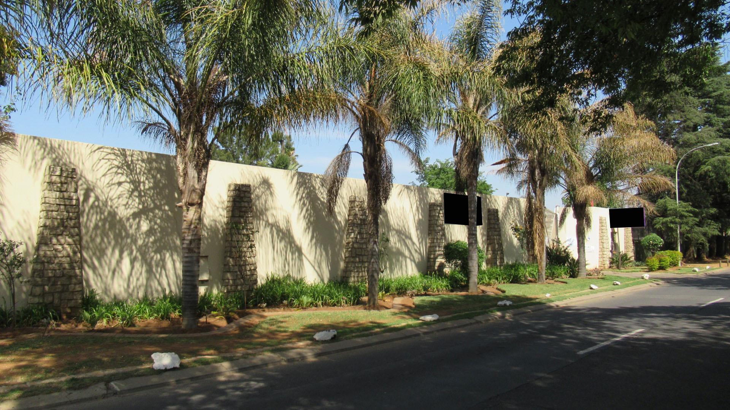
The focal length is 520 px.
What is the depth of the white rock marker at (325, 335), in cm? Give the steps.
Edges: (313, 337), (337, 333)
Real size parallel to the image plane ≈ 43.5 cm
Size in the image = sqrt((337 - 313)^2 + (337 - 333)^2) = 24 px
Distance = focal length * real size / size in the image = 520 * 43.5 / 24 = 942.5 cm
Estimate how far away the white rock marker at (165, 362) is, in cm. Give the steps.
Edges: (153, 361), (180, 361)
Real size parallel to the image plane ≈ 37.2 cm
Size in the image = 180 - 153 = 27 px
Distance = focal length * real size / size in the image = 520 * 37.2 / 27 = 716.4 cm
